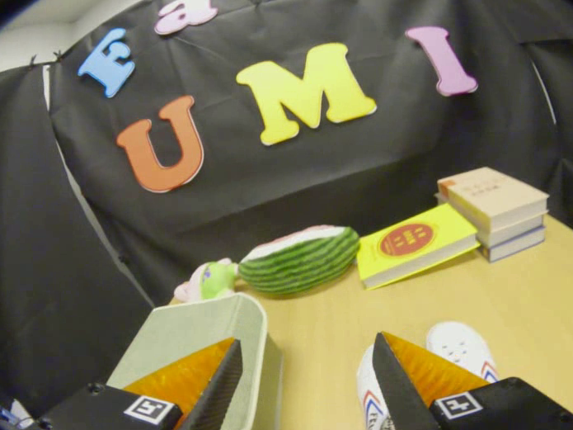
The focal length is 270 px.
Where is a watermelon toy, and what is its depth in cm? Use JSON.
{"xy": [301, 258], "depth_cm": 56.8}
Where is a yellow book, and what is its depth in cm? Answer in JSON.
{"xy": [416, 243], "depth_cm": 55.7}
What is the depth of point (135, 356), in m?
0.329
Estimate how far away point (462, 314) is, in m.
0.394
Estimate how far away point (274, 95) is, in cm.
65.5
